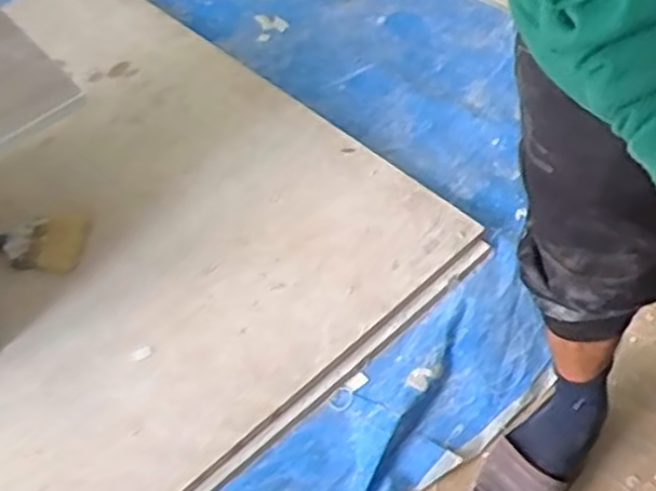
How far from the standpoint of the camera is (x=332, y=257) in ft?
4.100

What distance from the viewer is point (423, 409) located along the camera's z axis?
1.091m

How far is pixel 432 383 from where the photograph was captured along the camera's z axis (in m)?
1.105

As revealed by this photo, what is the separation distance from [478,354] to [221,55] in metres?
0.807

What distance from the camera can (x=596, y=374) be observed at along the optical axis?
926 mm

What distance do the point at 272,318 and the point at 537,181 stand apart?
0.629 metres

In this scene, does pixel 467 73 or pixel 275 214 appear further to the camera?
pixel 467 73

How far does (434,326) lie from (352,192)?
0.272 m

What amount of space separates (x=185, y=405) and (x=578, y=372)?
1.733 ft

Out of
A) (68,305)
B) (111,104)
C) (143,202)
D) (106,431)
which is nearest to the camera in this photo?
(106,431)

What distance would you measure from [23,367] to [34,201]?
35.3 cm

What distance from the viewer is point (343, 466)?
1.064 metres

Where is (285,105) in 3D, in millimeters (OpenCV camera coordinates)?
(-76, -252, 1457)

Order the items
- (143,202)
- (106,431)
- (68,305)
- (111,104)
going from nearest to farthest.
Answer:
1. (106,431)
2. (68,305)
3. (143,202)
4. (111,104)

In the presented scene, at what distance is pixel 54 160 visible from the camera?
55.16 inches

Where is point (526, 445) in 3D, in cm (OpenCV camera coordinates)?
(24.7, 24.8, 100.9)

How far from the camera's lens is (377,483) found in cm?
104.3

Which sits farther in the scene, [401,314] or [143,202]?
[143,202]

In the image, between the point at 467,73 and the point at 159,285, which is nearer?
the point at 159,285

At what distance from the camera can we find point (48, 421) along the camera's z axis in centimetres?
110.4

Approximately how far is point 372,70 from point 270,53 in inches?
8.79

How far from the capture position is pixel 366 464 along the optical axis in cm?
105.8

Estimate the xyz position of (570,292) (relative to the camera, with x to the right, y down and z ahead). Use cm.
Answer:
(21.2, 4.2, 71.3)
